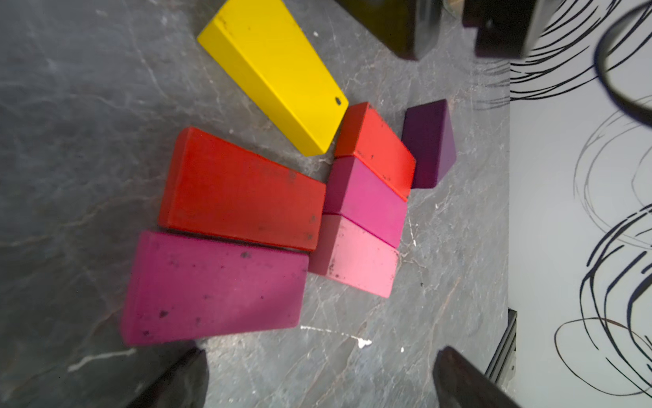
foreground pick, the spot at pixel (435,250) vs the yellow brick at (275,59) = the yellow brick at (275,59)
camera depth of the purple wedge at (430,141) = 7.1 in
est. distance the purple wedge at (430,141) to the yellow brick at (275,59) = 4.7 in
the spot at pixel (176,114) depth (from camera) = 3.5 in
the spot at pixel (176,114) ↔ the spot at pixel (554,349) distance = 26.7 in
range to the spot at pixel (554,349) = 19.3 in
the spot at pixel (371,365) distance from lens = 6.9 in
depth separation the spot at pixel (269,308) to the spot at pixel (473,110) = 8.3 in
